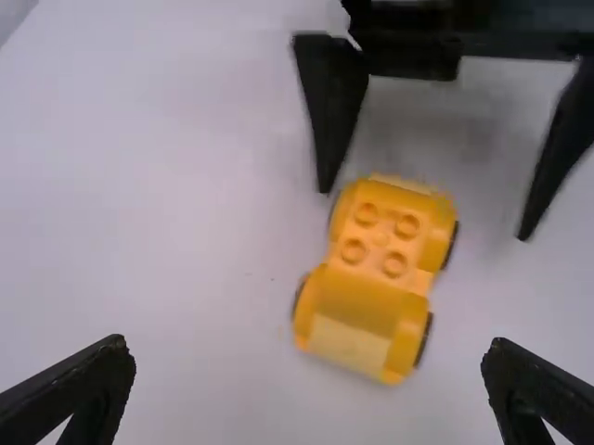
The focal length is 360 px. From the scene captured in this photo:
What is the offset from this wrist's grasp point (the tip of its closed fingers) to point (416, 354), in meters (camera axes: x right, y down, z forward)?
(0.046, 0.020, 0.057)

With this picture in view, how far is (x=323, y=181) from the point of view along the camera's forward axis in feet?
0.625

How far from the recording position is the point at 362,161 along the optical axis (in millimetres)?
219

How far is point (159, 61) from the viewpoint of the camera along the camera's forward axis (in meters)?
0.284

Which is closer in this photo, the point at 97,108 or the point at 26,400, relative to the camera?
the point at 26,400

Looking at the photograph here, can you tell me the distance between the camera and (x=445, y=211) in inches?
6.43

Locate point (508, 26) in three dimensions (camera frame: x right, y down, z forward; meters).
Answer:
(0.072, -0.071, 0.128)

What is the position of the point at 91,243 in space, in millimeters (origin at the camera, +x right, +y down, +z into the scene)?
(-135, 11, 227)

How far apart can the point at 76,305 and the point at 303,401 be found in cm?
14.4

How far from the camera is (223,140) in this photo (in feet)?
0.795

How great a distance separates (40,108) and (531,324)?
0.366 meters

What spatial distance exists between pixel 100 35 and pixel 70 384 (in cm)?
33.6

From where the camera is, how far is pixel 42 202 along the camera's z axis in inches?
9.70

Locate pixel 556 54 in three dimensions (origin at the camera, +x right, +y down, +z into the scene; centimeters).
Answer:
(9.4, -6.4, 13.4)

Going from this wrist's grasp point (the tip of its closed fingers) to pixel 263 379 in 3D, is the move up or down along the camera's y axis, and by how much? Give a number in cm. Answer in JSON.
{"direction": "down", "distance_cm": 4.2}

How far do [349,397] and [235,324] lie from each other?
0.224 ft

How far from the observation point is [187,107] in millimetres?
259

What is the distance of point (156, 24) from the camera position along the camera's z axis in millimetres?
304

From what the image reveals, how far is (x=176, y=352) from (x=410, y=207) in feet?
0.461

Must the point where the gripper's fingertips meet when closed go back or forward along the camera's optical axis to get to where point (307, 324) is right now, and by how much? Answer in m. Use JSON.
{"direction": "forward", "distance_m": 0.069}

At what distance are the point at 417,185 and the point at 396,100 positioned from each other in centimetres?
9.0

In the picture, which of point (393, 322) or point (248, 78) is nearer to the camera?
point (393, 322)

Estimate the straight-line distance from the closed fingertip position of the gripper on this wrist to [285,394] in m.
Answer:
0.094

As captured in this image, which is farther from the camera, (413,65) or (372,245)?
(413,65)

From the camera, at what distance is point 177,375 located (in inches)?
7.33

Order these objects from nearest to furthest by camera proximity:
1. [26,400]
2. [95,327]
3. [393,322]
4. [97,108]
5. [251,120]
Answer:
1. [26,400]
2. [393,322]
3. [95,327]
4. [251,120]
5. [97,108]

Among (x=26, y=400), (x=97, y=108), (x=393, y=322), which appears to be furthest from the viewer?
(x=97, y=108)
